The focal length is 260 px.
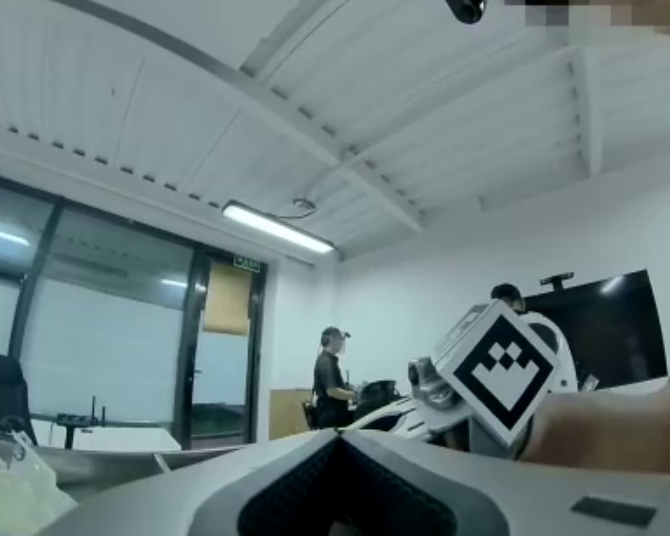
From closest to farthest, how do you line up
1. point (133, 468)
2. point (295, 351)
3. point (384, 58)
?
point (133, 468), point (384, 58), point (295, 351)

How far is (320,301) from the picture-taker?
355.0cm

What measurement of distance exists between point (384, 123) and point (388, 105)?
0.156 meters

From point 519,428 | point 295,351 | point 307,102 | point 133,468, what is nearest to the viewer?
point 519,428

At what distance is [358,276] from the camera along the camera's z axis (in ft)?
11.172

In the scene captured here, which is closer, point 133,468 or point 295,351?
point 133,468

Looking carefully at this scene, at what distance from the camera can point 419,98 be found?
5.439 ft

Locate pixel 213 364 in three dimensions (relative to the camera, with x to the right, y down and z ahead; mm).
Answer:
(-1376, 1054, 2692)

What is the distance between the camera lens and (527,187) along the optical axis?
223.9 centimetres

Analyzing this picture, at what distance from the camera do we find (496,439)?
115mm

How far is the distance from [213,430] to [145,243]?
2.207m

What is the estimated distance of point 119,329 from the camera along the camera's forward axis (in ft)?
7.202

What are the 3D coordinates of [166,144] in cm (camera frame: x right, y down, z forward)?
(-142.0, -108.1, 196.7)

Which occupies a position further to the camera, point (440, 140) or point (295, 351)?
point (295, 351)

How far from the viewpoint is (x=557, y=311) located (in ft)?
5.166

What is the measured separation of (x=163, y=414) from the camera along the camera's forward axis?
2233 mm

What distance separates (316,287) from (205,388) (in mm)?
1923

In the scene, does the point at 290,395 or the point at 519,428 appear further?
the point at 290,395

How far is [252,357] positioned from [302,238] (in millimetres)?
1628

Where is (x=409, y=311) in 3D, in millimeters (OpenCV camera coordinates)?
(800, 463, 2736)

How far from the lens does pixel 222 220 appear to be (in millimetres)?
2837

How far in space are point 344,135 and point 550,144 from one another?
1.739 meters

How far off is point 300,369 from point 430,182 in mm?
2577
